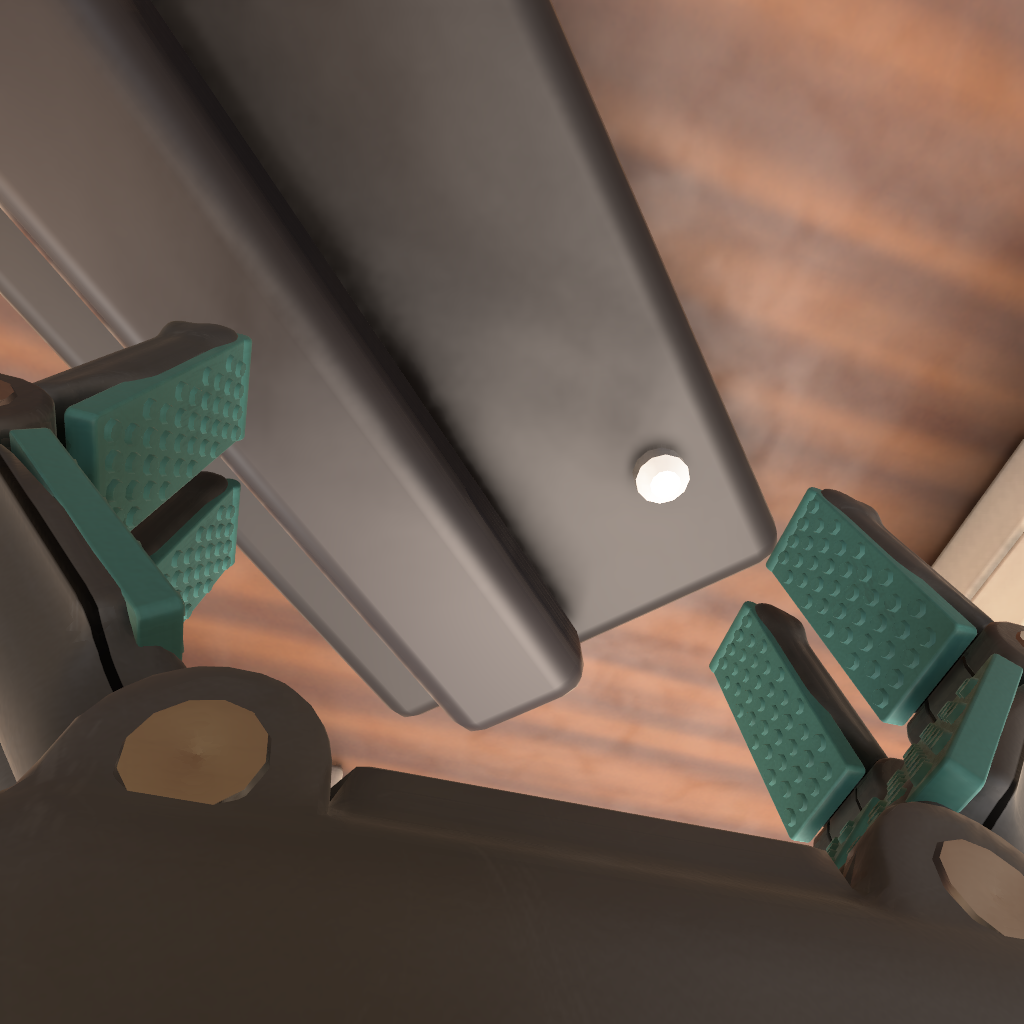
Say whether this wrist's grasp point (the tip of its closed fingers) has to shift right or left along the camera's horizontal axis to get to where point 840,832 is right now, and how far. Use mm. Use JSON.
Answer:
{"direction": "right", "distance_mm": 50}

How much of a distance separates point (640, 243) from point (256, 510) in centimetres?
15.3

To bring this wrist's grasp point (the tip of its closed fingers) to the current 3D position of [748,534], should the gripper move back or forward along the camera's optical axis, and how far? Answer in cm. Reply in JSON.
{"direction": "forward", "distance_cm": 9.0}

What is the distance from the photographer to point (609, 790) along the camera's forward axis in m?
0.35

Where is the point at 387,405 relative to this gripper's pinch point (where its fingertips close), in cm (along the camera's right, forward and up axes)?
(-3.4, 3.4, 3.1)

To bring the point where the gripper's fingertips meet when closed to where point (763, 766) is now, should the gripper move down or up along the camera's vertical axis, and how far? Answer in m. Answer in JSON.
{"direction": "down", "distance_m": 0.048}

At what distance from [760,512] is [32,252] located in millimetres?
242

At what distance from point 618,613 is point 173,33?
21.9cm

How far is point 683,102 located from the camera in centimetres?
19.5

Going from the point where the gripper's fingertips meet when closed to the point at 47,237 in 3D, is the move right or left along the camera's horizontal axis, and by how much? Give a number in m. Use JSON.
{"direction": "left", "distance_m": 0.107}

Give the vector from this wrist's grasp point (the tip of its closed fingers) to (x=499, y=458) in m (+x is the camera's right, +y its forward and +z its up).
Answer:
(-0.005, 0.075, 0.021)

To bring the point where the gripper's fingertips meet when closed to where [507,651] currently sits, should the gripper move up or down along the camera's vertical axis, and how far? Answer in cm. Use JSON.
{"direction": "down", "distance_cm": 4.3}

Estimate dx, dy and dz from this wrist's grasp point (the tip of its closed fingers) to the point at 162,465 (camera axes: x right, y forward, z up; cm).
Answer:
(-5.1, -4.1, 0.9)

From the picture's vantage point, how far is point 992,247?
217 mm

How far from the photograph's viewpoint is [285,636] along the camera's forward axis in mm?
296

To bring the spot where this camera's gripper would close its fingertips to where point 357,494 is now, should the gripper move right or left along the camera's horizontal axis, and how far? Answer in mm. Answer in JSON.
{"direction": "left", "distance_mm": 44}

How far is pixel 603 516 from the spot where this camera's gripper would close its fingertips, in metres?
0.09

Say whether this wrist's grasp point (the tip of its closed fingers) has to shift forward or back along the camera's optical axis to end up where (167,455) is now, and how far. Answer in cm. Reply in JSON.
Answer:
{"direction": "back", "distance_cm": 3.9}

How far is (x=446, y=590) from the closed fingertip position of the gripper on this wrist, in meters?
0.07

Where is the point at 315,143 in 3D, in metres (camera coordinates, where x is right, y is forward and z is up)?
(-0.052, 0.161, 0.098)
